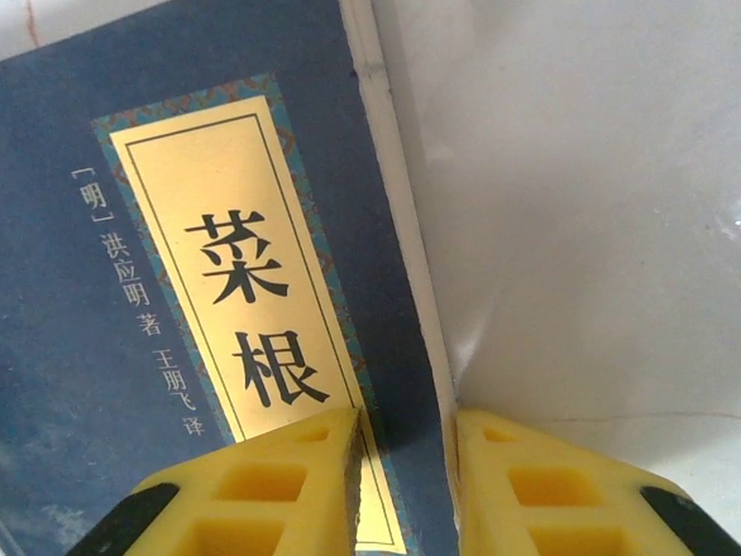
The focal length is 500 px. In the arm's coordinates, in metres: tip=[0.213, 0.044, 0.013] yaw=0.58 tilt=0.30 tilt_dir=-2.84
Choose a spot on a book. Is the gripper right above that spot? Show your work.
Book: at (215, 279)
Where the gripper would land: (406, 432)
Offset right in the picture ≈ -0.030 m
Offset up in the picture ≈ 0.033 m
Picture right, in the arm's axes = (cos(yaw), sin(yaw)) = (cos(0.58), sin(0.58)) = (0.836, 0.548)
Picture up, in the arm's axes = (-sin(yaw), cos(yaw)) = (-0.548, 0.836)
Move = offset right × picture right + offset up × picture up = -0.030 × (0.836, 0.548) + 0.033 × (-0.548, 0.836) = (-0.043, 0.011) m
New position = tip + move = (0.213, 0.044) + (-0.043, 0.011) = (0.170, 0.055) m
Length of the move = √((-0.043)² + 0.011²) = 0.044 m
Lined up (within 0.02 m)? 0.044 ≥ 0.02, so no
